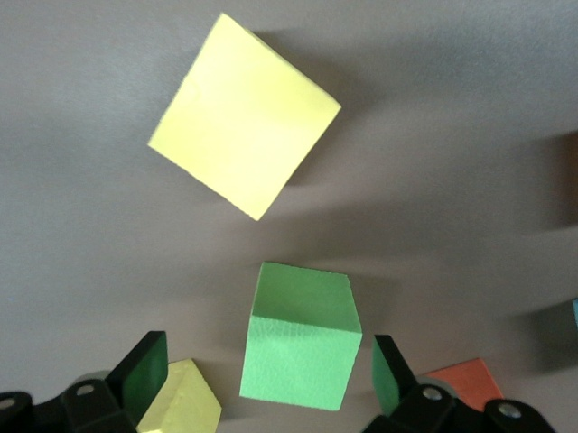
the green block located at [300, 336] along-axis offset from the fingertips (cm) ... 2.3
the green block located at [300, 336] left/right from fingers (cm; count right as positive) ... 1.5
